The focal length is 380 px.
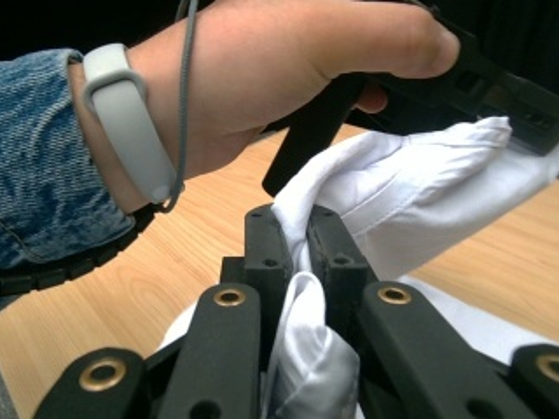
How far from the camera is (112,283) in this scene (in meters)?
0.371

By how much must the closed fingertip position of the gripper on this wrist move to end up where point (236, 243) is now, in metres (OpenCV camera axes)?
(-0.049, 0.031, 0.307)

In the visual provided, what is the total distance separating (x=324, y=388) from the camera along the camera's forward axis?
71 millimetres

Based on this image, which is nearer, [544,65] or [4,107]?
[4,107]

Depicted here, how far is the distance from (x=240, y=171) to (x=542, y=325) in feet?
1.277

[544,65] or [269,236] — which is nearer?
[269,236]

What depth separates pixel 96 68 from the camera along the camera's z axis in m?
0.133

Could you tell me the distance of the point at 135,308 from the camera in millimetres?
345

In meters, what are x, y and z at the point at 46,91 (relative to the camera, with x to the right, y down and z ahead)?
(-0.083, -0.042, 0.130)

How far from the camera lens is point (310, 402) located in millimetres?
71

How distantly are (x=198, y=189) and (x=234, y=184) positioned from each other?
0.051 meters

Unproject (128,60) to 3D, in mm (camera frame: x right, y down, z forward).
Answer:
(-57, -56, 138)

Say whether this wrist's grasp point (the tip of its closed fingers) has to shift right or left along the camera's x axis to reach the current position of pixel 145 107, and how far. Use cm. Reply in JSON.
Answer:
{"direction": "left", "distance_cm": 4.9}

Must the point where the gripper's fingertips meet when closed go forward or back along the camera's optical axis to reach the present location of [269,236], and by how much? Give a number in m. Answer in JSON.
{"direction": "back", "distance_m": 0.022}

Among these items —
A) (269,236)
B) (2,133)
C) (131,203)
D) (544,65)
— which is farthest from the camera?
(544,65)

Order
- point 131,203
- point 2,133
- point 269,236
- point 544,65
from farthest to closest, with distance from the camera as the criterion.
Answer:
1. point 544,65
2. point 131,203
3. point 2,133
4. point 269,236

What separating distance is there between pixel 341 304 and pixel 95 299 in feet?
1.112

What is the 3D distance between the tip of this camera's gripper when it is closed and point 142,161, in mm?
61

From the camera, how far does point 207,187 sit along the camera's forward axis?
52.5 centimetres

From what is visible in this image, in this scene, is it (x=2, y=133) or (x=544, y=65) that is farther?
(x=544, y=65)

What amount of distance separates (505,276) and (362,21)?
32.2cm

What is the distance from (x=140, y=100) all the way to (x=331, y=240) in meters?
0.087

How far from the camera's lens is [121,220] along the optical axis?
15.4 cm

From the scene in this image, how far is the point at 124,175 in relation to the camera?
0.476ft

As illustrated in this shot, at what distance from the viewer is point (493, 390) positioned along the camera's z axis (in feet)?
0.166

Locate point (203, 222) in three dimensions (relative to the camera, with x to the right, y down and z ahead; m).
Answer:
(-0.092, 0.016, 0.453)

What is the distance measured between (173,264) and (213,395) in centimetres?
36.1
